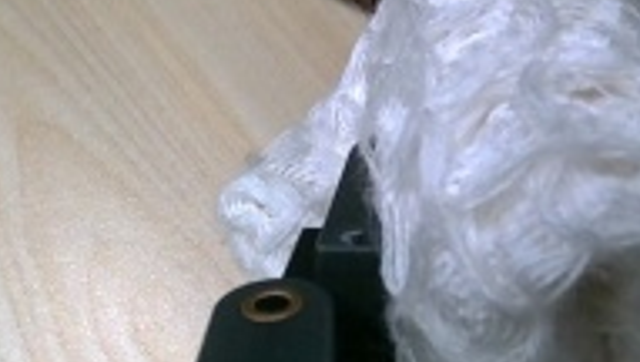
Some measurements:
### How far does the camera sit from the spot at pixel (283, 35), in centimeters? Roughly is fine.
Around 17 cm.

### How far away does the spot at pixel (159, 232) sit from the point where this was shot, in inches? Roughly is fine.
Roughly 6 in from the viewpoint.

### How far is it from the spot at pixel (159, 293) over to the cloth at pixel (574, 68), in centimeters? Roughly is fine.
roughly 10 cm

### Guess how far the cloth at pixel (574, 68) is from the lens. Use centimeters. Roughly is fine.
It's about 6 cm away.

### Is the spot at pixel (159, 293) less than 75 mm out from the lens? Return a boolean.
False

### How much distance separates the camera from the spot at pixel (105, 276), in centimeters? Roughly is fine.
I'd say 15 cm.

